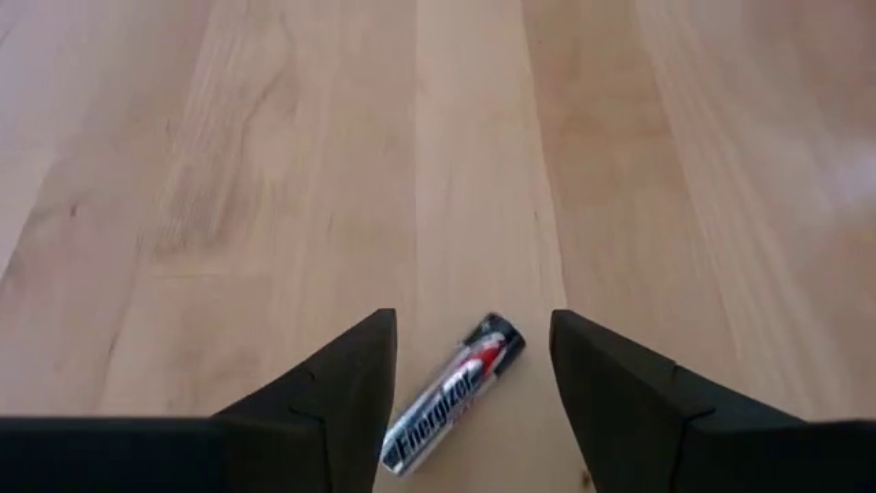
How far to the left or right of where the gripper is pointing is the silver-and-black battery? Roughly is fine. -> Left by 7 millimetres
